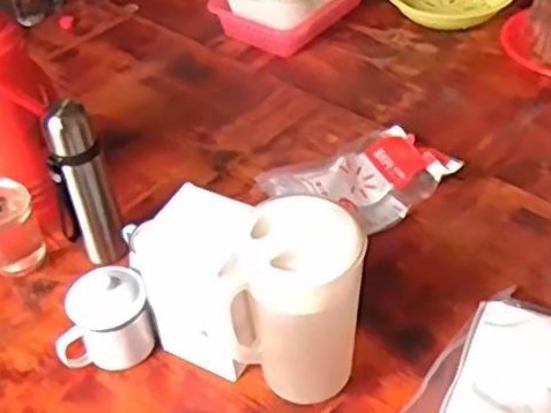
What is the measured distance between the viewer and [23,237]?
105.7 centimetres

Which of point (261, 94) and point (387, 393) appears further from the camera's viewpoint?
point (261, 94)

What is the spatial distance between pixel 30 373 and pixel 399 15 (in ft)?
3.26

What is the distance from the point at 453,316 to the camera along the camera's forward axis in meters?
0.94

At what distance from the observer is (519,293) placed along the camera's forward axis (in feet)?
3.17

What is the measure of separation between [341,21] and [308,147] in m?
0.40

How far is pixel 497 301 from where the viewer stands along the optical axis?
0.94 meters

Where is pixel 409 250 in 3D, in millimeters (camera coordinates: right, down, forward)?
(184, 61, 1028)

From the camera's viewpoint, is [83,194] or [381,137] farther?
[381,137]

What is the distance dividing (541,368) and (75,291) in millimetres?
551

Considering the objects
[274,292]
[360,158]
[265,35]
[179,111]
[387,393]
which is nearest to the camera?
[274,292]

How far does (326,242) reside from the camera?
28.52 inches

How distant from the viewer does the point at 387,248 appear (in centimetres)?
103.0

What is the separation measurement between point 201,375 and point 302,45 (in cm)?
76.0

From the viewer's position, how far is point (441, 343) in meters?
0.91

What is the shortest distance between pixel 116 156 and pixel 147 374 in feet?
1.45

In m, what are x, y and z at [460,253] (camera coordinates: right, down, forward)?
(0.252, 0.064, 1.024)

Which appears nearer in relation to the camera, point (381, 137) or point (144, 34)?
point (381, 137)

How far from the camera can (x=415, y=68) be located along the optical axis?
139.2 cm

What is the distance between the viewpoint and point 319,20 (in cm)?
143.8

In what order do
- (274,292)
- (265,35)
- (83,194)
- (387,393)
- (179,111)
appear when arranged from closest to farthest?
(274,292) < (387,393) < (83,194) < (179,111) < (265,35)

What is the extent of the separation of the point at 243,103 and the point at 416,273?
0.48m

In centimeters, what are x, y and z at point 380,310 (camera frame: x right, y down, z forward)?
(13.4, 13.4, 95.5)
